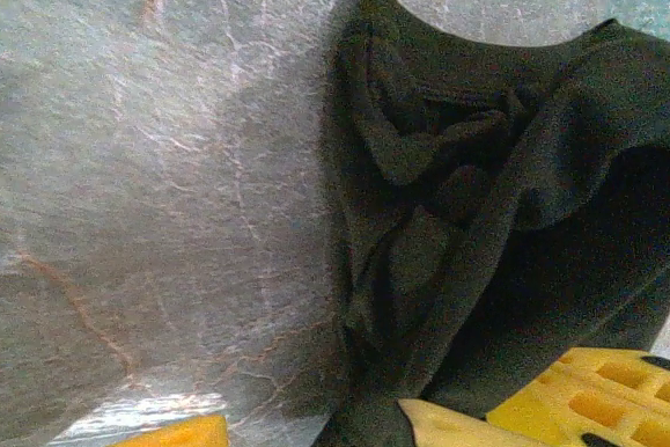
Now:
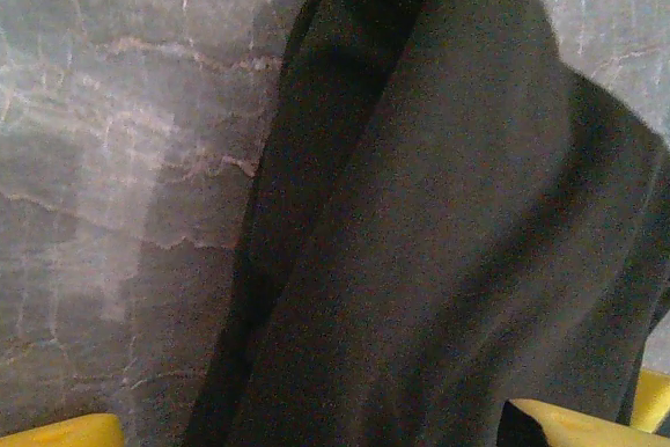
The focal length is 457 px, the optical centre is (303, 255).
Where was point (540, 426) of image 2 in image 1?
on the gripper
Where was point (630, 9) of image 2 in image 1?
out of view
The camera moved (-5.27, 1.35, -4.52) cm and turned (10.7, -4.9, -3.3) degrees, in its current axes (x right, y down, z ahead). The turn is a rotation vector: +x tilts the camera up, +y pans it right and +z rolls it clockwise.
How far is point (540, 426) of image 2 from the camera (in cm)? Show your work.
In image 1: it moves with the camera, so can't triangulate
Depth ~ 7.8 cm
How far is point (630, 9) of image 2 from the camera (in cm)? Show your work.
In image 1: out of view, so can't triangulate
Depth ~ 20.8 cm
